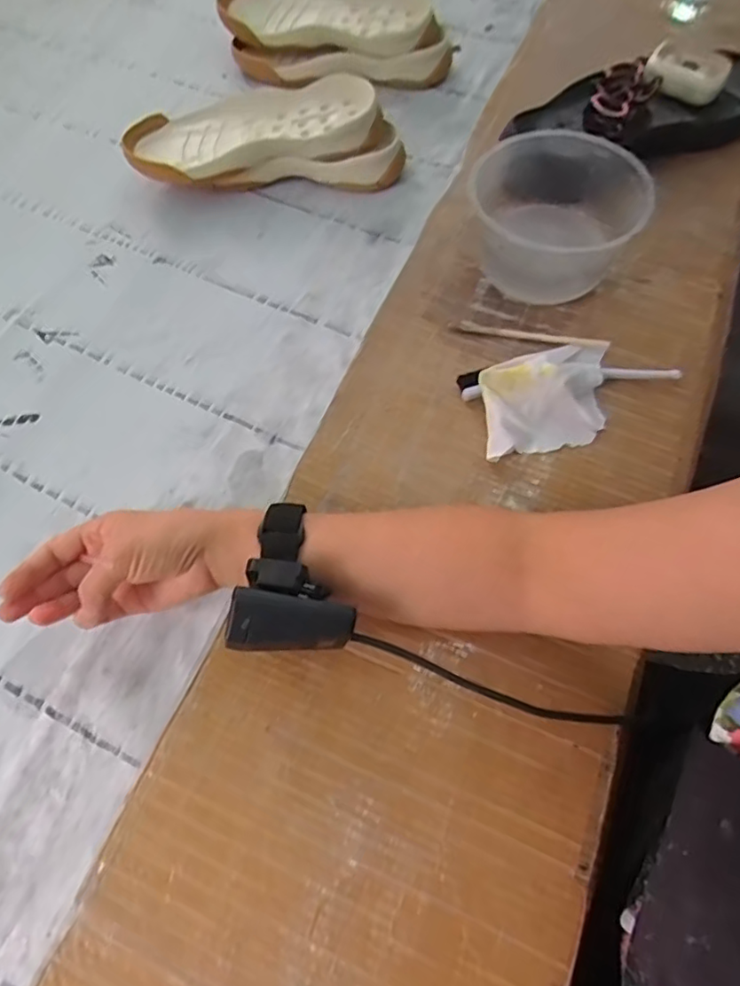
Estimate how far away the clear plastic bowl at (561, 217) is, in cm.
48.3
